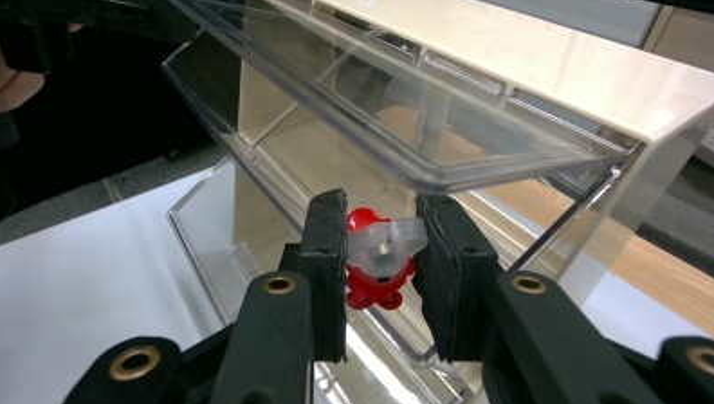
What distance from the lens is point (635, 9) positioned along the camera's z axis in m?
1.08

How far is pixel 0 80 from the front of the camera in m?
0.19

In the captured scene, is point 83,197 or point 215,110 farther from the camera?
point 83,197

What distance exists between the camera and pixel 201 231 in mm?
373

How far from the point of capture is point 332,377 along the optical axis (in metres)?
0.31

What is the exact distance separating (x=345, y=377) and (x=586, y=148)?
0.26 metres

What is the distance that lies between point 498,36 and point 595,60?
3.9cm

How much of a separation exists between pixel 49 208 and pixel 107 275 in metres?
1.16

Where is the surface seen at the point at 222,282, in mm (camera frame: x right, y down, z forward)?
(-131, 78, 380)

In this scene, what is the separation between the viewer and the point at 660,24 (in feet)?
3.49

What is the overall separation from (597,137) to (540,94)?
0.02 m

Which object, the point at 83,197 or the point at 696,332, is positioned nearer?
the point at 696,332

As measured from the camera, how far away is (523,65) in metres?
0.14

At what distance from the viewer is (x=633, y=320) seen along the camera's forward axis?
35.4 centimetres

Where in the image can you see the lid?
(345, 96)

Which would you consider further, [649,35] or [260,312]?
[649,35]

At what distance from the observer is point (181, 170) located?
139.3cm

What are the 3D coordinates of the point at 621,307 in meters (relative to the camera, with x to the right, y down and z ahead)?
(0.242, 0.097, 0.365)
